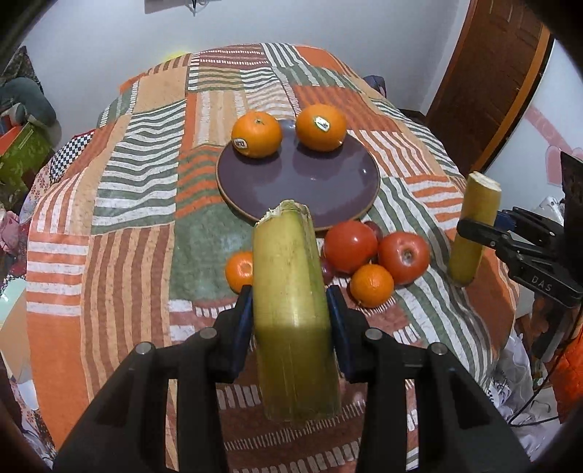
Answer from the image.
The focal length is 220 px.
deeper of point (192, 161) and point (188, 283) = point (192, 161)
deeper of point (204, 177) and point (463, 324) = point (204, 177)
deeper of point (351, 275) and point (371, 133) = point (371, 133)
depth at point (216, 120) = 0.33 m
